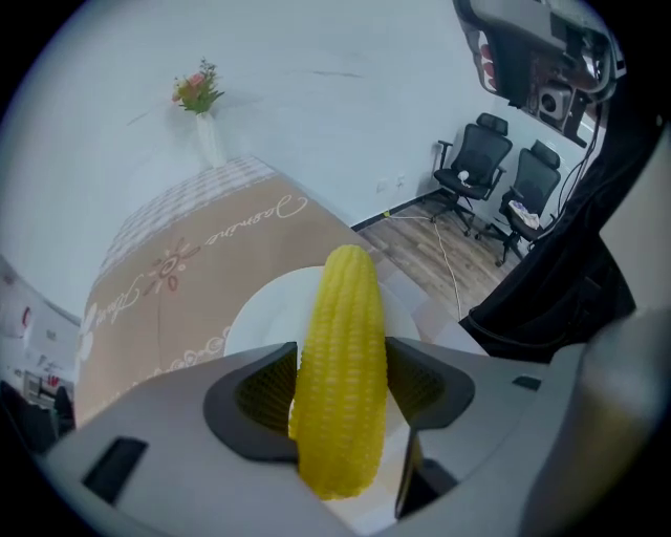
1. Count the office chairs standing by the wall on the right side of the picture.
There are two office chairs by the wall.
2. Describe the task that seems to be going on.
The gripper is picking up an ear of corn from a plate or placing it there.
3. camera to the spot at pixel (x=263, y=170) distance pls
37 centimeters.
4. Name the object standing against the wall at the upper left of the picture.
A white vase of flowers.
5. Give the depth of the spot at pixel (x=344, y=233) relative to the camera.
20 centimeters.
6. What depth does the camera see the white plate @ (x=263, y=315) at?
13 centimeters.
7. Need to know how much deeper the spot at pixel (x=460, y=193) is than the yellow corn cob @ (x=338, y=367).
104 centimeters.
